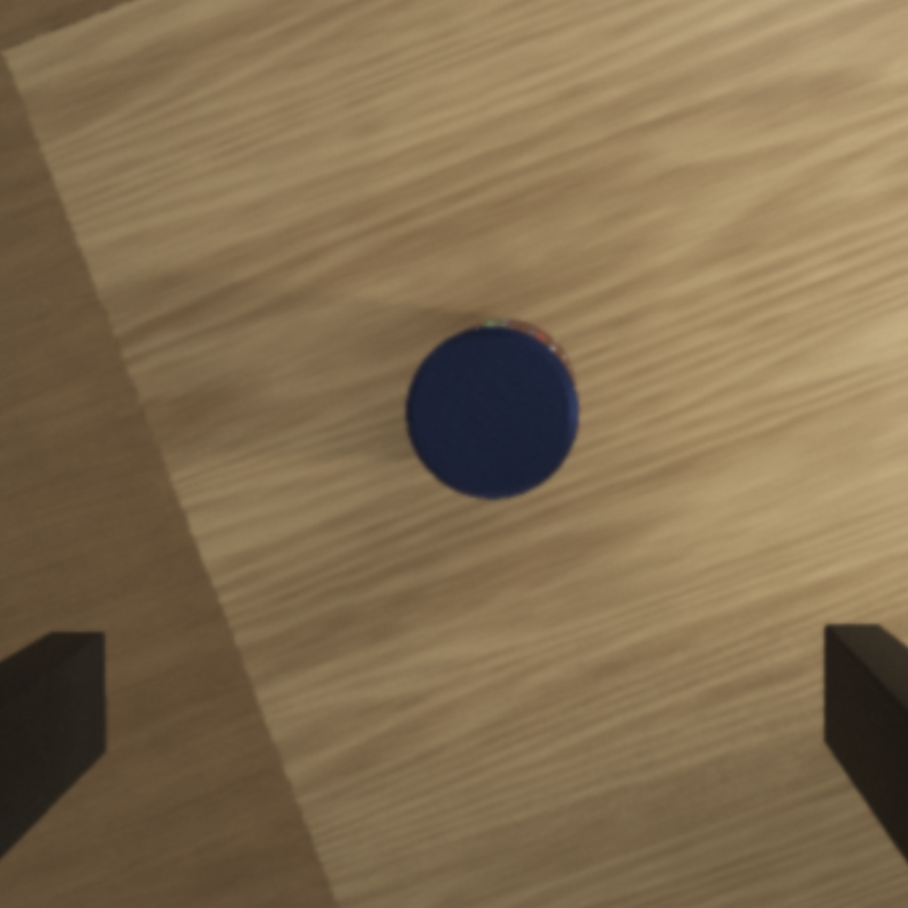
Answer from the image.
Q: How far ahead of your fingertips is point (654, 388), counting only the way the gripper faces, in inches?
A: 15.5 inches
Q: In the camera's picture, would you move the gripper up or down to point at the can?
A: up
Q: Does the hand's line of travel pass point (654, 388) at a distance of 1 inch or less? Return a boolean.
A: false
